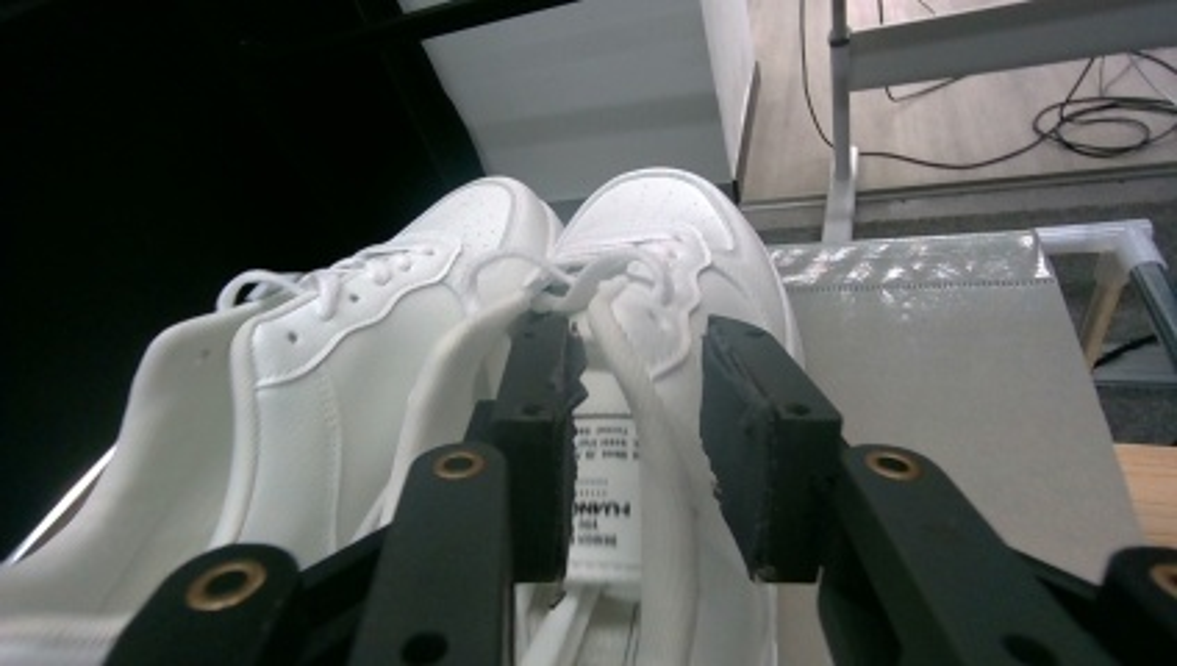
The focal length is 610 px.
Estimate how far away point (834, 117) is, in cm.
149.9
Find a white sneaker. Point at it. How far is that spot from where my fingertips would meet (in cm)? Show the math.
Where the fingertips would meet: pixel (635, 367), depth ~ 11.2 cm
White sneaker: pixel (251, 462), depth ~ 16.7 cm
Forward = object depth - fingertip depth = 16.7 - 11.2 = 5.5 cm
Right of the fingertips ~ -10.2 cm
Down from the fingertips ~ 3.0 cm
Total distance = sqrt(forward**2 + right**2 + down**2) = sqrt(5.5**2 + (-10.2)**2 + 3.0**2) = 12.0 cm
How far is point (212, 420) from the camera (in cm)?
20.8
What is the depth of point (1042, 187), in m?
1.428
